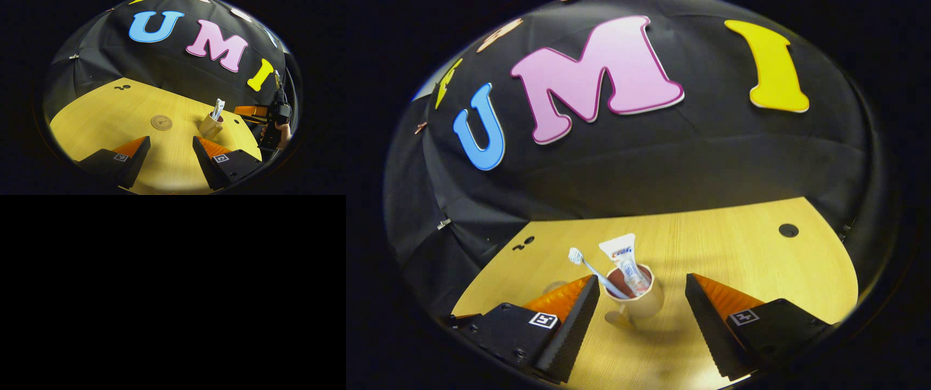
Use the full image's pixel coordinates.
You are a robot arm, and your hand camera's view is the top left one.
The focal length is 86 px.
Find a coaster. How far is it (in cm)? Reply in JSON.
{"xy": [162, 122], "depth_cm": 32.4}
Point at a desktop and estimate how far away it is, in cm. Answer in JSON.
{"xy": [108, 114], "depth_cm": 25.9}
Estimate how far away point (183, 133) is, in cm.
30.9
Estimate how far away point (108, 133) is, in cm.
19.1
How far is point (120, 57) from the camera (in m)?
0.46
